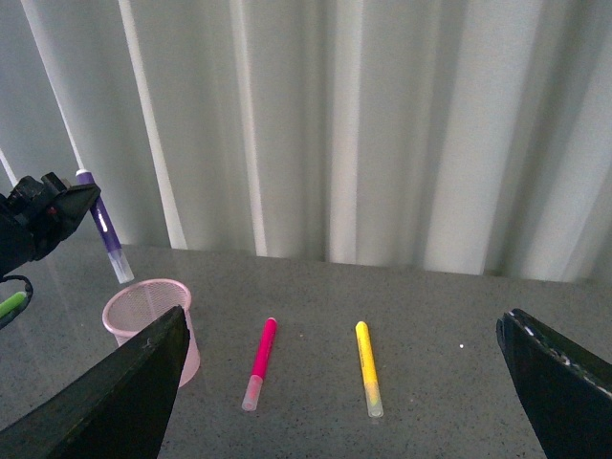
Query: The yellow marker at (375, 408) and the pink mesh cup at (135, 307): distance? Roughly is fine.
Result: Around 291 mm.
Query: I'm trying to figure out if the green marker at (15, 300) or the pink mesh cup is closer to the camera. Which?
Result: The pink mesh cup, I think.
